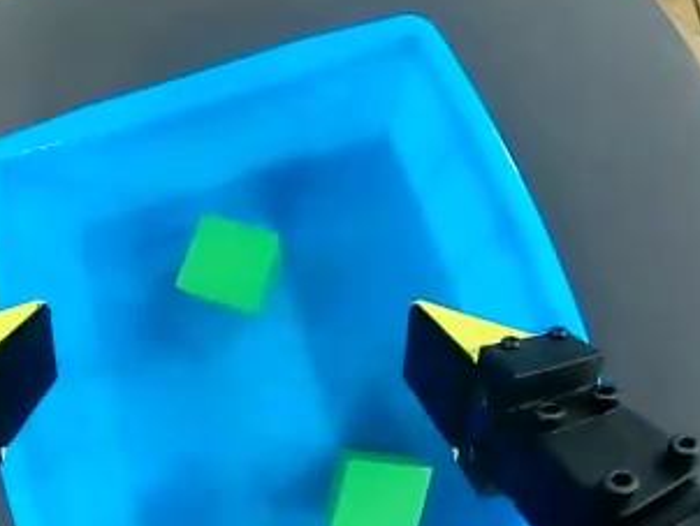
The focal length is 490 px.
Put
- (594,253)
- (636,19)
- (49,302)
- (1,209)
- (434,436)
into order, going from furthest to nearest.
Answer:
(636,19)
(594,253)
(434,436)
(49,302)
(1,209)

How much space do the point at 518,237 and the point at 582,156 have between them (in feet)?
0.386

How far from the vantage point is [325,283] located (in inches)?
7.81

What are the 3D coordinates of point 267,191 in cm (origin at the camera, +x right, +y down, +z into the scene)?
(-3.5, -3.0, 20.5)

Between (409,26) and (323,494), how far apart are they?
0.175 meters

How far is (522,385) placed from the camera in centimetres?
8.9

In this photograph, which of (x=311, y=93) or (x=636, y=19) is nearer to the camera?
(x=311, y=93)

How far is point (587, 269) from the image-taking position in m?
0.210

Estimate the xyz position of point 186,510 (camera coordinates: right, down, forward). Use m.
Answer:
(-0.058, 0.105, 0.175)

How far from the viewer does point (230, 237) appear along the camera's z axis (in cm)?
16.9

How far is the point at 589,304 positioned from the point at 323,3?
20.5 cm

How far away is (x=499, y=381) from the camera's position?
91 millimetres

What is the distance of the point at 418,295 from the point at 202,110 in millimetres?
110

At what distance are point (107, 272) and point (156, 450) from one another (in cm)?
8.0

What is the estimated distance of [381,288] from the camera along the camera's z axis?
19.9 cm

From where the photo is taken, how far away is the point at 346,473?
151 millimetres

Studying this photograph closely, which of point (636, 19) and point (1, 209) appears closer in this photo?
point (1, 209)

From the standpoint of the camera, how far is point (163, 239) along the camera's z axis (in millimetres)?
198

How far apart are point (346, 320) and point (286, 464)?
63 millimetres

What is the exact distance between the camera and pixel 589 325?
0.671ft

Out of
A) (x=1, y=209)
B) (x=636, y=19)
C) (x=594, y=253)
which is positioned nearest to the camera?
(x=1, y=209)

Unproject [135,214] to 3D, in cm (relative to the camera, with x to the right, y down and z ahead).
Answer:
(-9.2, -1.9, 19.8)

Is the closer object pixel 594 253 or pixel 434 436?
pixel 434 436
